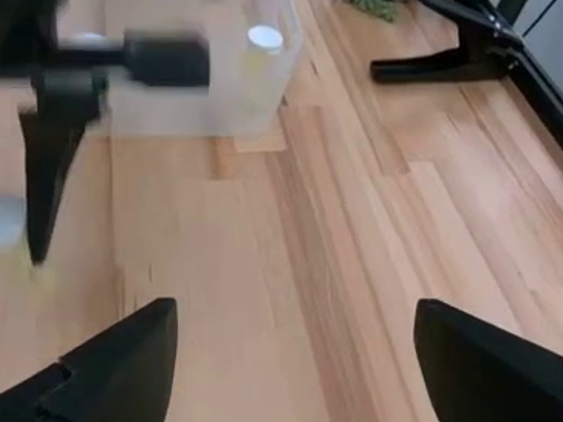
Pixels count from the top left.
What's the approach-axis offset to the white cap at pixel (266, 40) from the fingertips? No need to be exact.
Something like 0.29 m.
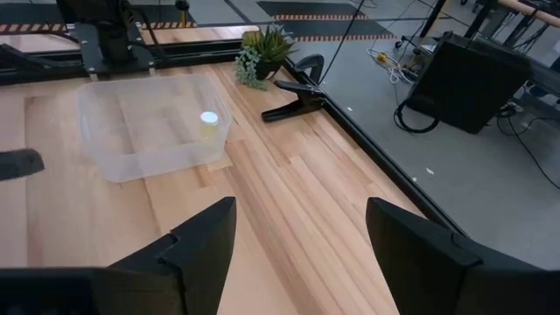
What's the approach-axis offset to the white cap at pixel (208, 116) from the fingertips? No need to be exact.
Something like 0.34 m.
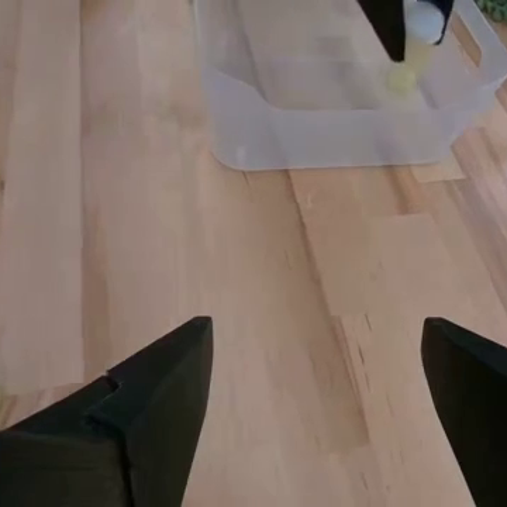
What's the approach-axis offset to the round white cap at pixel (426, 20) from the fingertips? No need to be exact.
Something like 0.21 m.
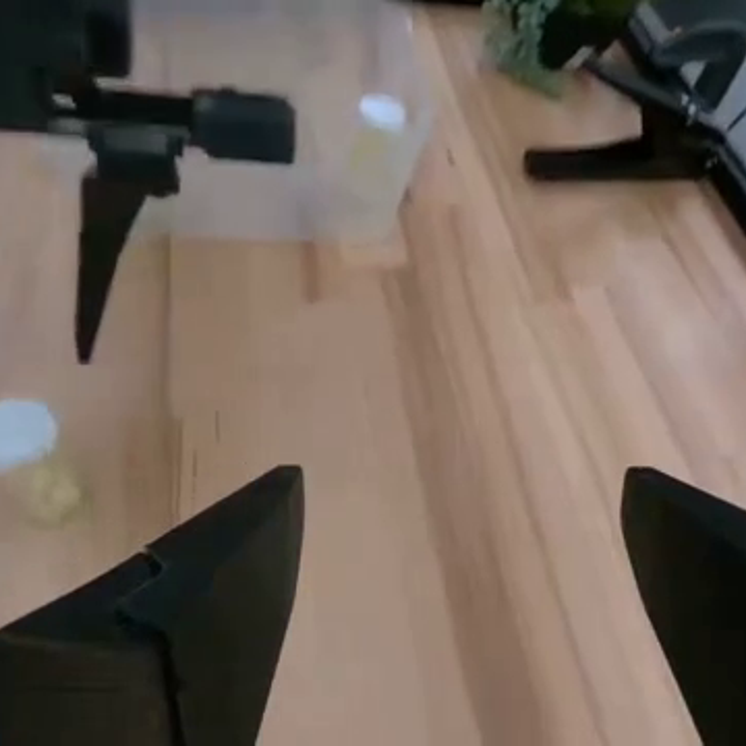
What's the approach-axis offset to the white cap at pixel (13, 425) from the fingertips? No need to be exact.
Something like 0.12 m.
